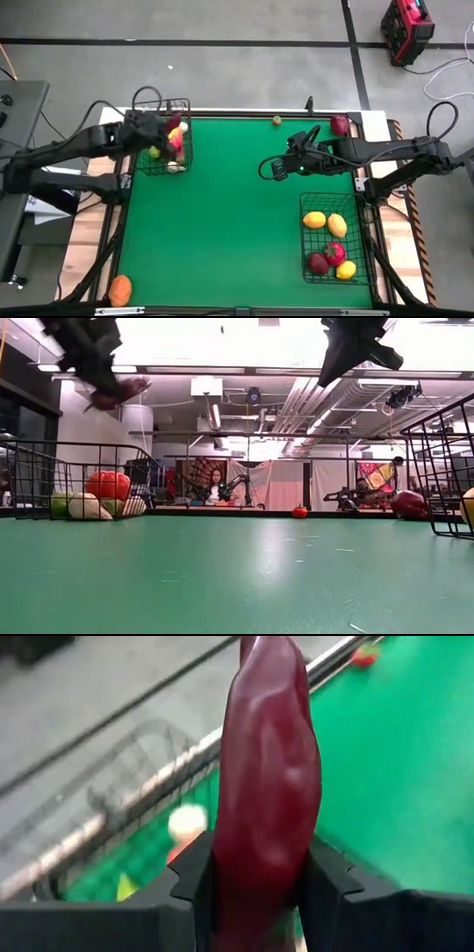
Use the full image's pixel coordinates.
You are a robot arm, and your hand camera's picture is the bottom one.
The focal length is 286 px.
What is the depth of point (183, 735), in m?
1.639
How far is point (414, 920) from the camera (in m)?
0.043
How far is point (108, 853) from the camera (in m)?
0.373
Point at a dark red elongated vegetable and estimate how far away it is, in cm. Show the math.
Pixel: (266, 785)
Edges: (220, 791), (319, 799)
Span in pixels = √((319 − 220)² + (799 − 791)²) = 99 px
Physical span ≈ 3.0 cm
Distance from the camera = focal length × physical span ÷ span in pixels = 286 × 3.0 ÷ 99 = 8.7 cm
